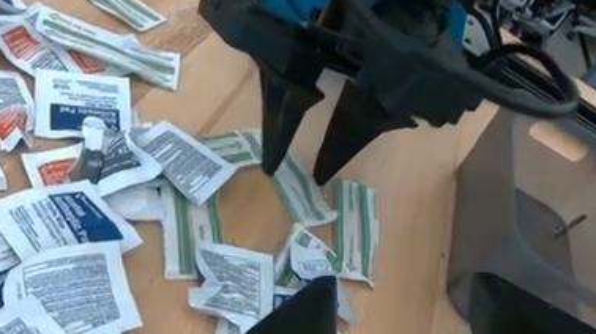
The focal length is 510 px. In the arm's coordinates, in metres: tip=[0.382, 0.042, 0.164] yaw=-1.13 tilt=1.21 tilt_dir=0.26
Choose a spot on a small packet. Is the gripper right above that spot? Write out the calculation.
Small packet: pixel (0, 87)
Going straight down, the gripper lands: below the image
Gap right in the image ≈ -0.162 m
Gap up in the image ≈ 0.184 m
Image right, in the arm's axes = (cos(yaw), sin(yaw)) = (cos(-1.13), sin(-1.13)) = (0.427, -0.904)
Image up, in the arm's axes = (-sin(yaw), cos(yaw)) = (0.904, 0.427)
Move = gap right · image right + gap up · image up = -0.162 · (0.427, -0.904) + 0.184 · (0.904, 0.427) = (0.097, 0.225) m
Target = tip + move = (0.382, 0.042) + (0.097, 0.225) = (0.479, 0.267) m
Length of the move = √(0.097² + 0.225²) = 0.245 m
Lined up (within 0.02 m)? 0.245 ≥ 0.02, so no
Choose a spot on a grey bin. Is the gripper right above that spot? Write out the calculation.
Grey bin: pixel (541, 194)
Going straight down, the gripper lands: below the image
Gap right in the image ≈ 0.249 m
Gap up in the image ≈ 0.288 m
Image right, in the arm's axes = (cos(yaw), sin(yaw)) = (cos(-1.13), sin(-1.13)) = (0.427, -0.904)
Image up, in the arm's axes = (-sin(yaw), cos(yaw)) = (0.904, 0.427)
Move = gap right · image right + gap up · image up = 0.249 · (0.427, -0.904) + 0.288 · (0.904, 0.427) = (0.367, -0.102) m
Target = tip + move = (0.382, 0.042) + (0.367, -0.102) = (0.749, -0.060) m
Length of the move = √(0.367² + (-0.102)²) = 0.381 m
Lined up (within 0.02 m)? 0.381 ≥ 0.02, so no
